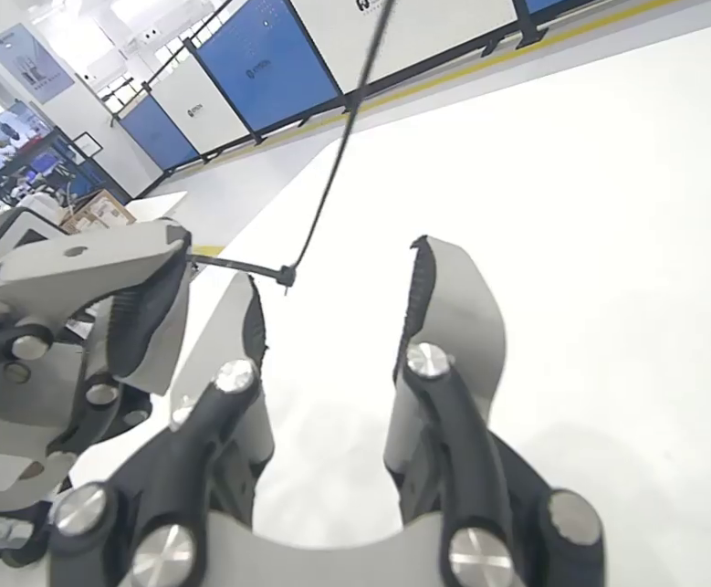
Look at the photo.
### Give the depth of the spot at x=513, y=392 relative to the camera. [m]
Its depth is about 0.216 meters.

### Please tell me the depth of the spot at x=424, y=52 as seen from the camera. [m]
Its depth is about 2.018 meters.

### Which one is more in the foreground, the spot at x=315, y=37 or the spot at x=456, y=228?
It's the spot at x=456, y=228.

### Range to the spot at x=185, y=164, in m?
Looks like 3.858 meters.

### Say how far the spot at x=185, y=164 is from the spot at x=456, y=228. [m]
Around 4.103 meters, point to point.

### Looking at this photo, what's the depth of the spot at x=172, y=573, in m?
0.058 meters, roughly.

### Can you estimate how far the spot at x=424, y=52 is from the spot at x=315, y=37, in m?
Estimated: 0.640 meters.

